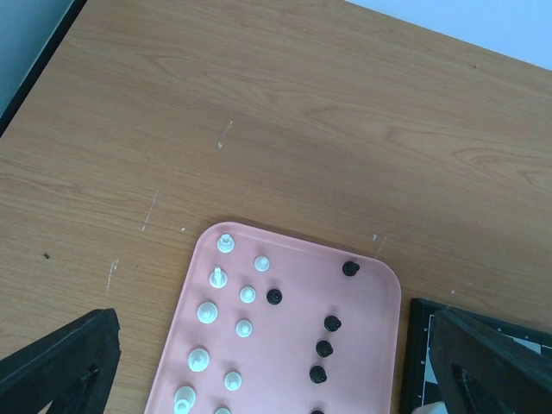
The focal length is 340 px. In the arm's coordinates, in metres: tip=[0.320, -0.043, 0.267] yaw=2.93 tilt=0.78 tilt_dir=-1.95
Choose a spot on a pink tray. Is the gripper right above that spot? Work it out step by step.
Pink tray: at (274, 360)
Where the gripper would land: (233, 327)
Error right in the image ≈ 0.041 m
Error up in the image ≈ -0.029 m
Image right, in the arm's axes = (cos(yaw), sin(yaw)) = (cos(2.93), sin(2.93)) = (-0.978, 0.210)
Image up, in the arm's axes = (-sin(yaw), cos(yaw)) = (-0.210, -0.978)
Move = error right × image right + error up × image up = 0.041 × (-0.978, 0.210) + (-0.029) × (-0.210, -0.978) = (-0.034, 0.037) m
New position = tip + move = (0.320, -0.043) + (-0.034, 0.037) = (0.286, -0.006) m
Distance to move = √((-0.034)² + 0.037²) = 0.050 m
Lined up (within 0.02 m)? 0.050 ≥ 0.02, so no
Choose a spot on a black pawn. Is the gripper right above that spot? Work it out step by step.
Black pawn: at (351, 267)
Where the gripper would land: (233, 327)
Error right in the image ≈ 0.122 m
Error up in the image ≈ 0.061 m
Image right, in the arm's axes = (cos(yaw), sin(yaw)) = (cos(2.93), sin(2.93)) = (-0.978, 0.210)
Image up, in the arm's axes = (-sin(yaw), cos(yaw)) = (-0.210, -0.978)
Move = error right × image right + error up × image up = 0.122 × (-0.978, 0.210) + 0.061 × (-0.210, -0.978) = (-0.132, -0.034) m
New position = tip + move = (0.320, -0.043) + (-0.132, -0.034) = (0.188, -0.077) m
Distance to move = √((-0.132)² + (-0.034)²) = 0.136 m
Lined up (within 0.02 m)? 0.136 ≥ 0.02, so no
